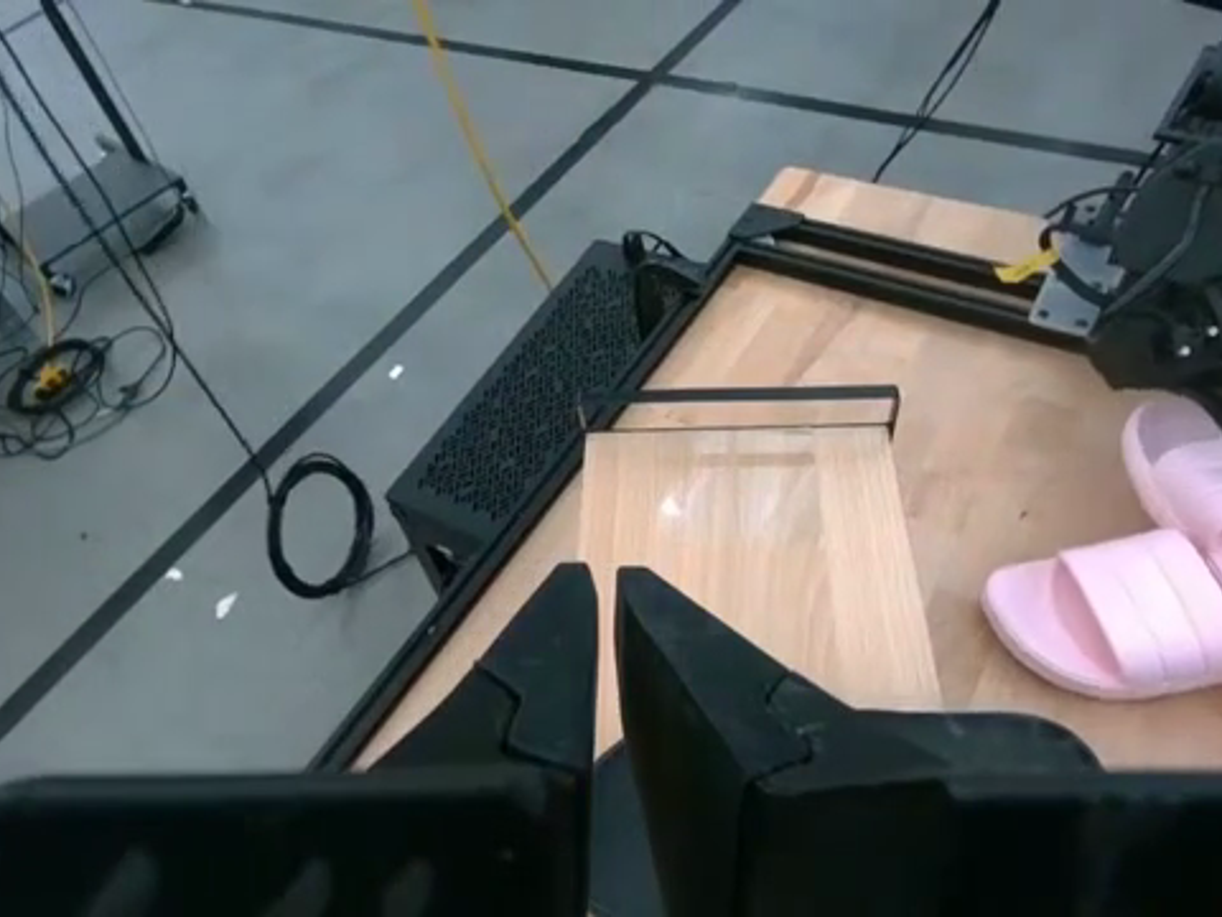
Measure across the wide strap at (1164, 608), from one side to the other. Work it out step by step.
Real span ≈ 7.6 cm
Edge pixels: (1109, 639), (1216, 580)
Span in pixels = √((1216 − 1109)² + (639 − 580)²) = 122 px
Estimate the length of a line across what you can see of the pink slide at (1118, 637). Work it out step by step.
Real span ≈ 9.8 cm
Edge pixels: (1098, 546), (1133, 700)
Span in pixels = √((1133 − 1098)² + (700 − 546)²) = 158 px
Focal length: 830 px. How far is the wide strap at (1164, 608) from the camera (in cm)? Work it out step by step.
Depth = focal length × real span ÷ span in pixels = 830 × 7.6 ÷ 122 = 51.7 cm
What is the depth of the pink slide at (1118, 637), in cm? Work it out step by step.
Depth = focal length × real span ÷ span in pixels = 830 × 9.8 ÷ 158 = 51.5 cm
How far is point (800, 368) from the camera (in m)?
0.764
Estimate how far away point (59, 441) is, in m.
2.167
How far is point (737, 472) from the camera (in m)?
0.533
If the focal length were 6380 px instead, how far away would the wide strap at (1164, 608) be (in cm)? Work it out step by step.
Depth = focal length × real span ÷ span in pixels = 6380 × 7.6 ÷ 122 = 397.4 cm
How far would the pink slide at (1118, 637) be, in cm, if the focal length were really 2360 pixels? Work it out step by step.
Depth = focal length × real span ÷ span in pixels = 2360 × 9.8 ÷ 158 = 146.4 cm
